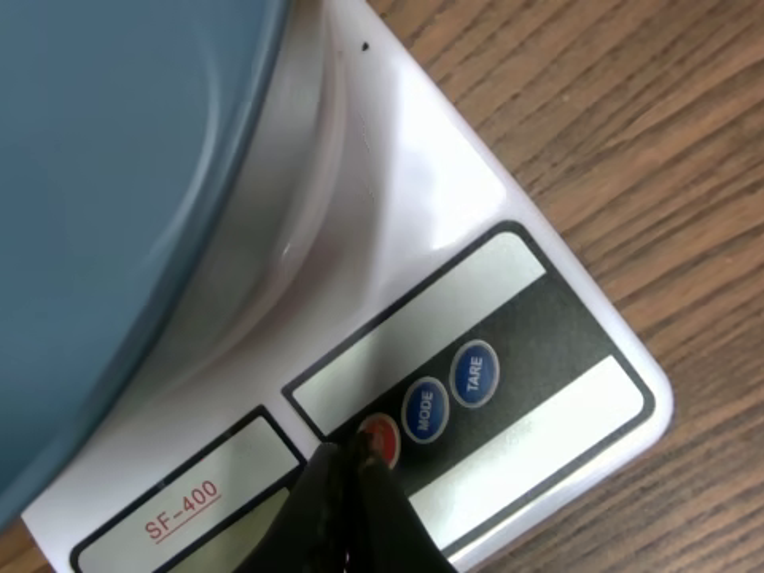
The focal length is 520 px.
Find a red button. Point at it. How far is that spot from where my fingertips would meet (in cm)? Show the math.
Where the fingertips would meet: at (350, 470), depth ≈ 9.5 cm
Red button: at (379, 427), depth ≈ 12.3 cm
Ahead = object depth - fingertip depth = 12.3 - 9.5 = 2.8 cm
Right of the fingertips ≈ 0.7 cm
Down from the fingertips ≈ 0.0 cm
Straight-line distance = √(ahead² + right² + down²) = √(2.8² + 0.7² + 0.0²) = 2.9 cm
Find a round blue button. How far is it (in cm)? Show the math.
Location: (475, 363)
Opposite edges: (475, 341), (475, 406)
Apparent span = 406 - 341 = 65 px
Real span ≈ 1.5 cm
Depth = focal length × real span / apparent span = 520 × 1.5 / 65 = 12.0 cm
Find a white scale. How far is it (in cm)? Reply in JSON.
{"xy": [443, 287], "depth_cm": 12.0}
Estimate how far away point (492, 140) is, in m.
0.140
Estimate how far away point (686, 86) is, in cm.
13.1
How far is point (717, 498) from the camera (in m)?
0.127
